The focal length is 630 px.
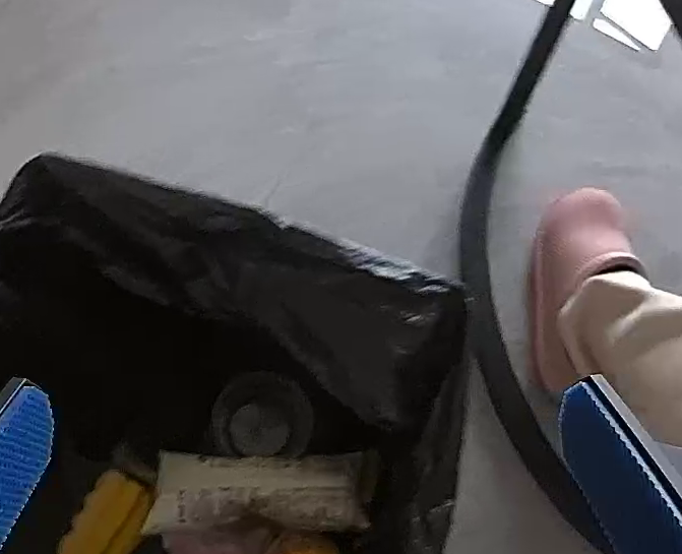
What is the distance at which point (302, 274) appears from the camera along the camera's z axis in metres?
0.384

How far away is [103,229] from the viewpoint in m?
0.389

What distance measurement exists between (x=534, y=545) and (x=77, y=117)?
65.5cm

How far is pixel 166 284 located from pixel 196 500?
0.513 ft

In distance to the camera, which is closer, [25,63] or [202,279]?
[202,279]

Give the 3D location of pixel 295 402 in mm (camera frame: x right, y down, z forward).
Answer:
(-33, 93, 462)

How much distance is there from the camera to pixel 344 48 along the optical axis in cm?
76.1

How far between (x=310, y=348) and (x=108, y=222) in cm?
15.3

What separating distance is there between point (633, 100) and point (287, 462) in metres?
0.695

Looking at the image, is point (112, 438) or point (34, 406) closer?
point (34, 406)

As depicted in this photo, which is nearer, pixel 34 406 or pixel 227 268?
pixel 34 406

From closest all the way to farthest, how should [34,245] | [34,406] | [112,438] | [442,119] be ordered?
[34,406], [34,245], [112,438], [442,119]

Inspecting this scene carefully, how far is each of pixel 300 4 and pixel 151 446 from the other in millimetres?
603

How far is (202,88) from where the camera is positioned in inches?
27.54

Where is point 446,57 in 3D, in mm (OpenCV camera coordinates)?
(140, -284, 778)

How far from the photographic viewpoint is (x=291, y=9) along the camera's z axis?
78.3 centimetres

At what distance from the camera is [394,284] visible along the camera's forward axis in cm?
37.3

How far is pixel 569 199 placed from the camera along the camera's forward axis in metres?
0.653

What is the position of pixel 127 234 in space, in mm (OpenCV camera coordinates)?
(-138, -27, 392)

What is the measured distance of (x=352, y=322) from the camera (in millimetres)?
377

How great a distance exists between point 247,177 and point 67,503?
37.6 cm

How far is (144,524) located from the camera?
41.6cm

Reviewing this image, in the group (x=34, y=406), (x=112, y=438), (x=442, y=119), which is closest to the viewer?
(x=34, y=406)
